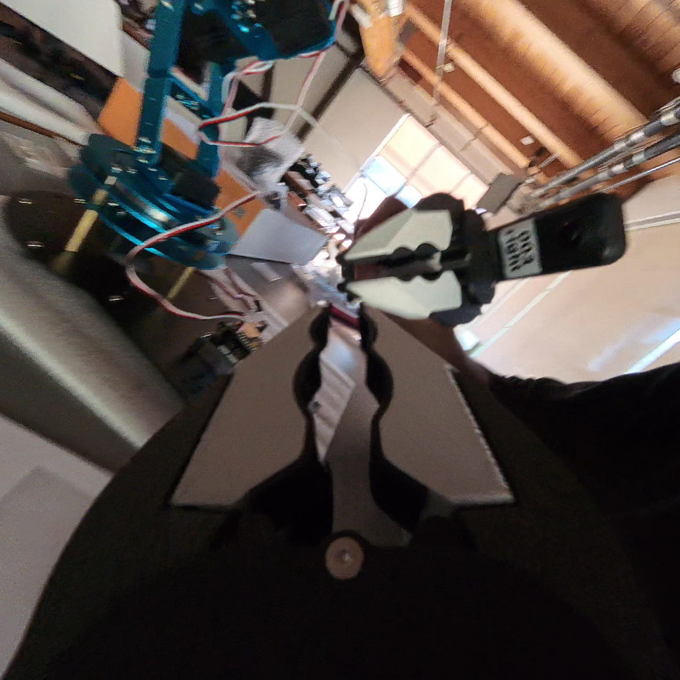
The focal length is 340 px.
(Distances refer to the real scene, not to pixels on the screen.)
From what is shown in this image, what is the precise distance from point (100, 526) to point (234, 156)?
86.1 cm

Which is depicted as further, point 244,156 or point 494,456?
point 244,156

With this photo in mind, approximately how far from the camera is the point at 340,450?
320mm

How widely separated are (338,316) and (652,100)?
162.94 inches

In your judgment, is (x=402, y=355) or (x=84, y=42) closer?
(x=402, y=355)

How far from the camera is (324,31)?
24.3 cm

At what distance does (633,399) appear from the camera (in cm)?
33.0

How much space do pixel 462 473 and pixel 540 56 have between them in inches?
207.29

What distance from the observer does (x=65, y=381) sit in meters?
0.19

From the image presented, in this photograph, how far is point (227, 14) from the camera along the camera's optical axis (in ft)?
0.77

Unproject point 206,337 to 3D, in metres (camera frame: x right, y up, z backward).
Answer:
(-0.097, 0.002, -0.253)

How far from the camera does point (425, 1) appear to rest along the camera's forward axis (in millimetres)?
4057

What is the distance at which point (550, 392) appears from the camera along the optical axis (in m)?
0.40

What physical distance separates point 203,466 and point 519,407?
16.40 inches

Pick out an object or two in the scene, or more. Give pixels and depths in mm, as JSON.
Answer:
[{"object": "blue robot arm kit", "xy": [172, 77], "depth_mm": 243}, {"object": "bench", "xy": [31, 327], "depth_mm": 193}]

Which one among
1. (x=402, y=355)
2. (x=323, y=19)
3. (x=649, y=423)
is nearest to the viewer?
(x=402, y=355)

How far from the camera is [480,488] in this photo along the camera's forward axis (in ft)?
0.21

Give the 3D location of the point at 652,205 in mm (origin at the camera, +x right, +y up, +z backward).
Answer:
(3308, 1417, -3483)
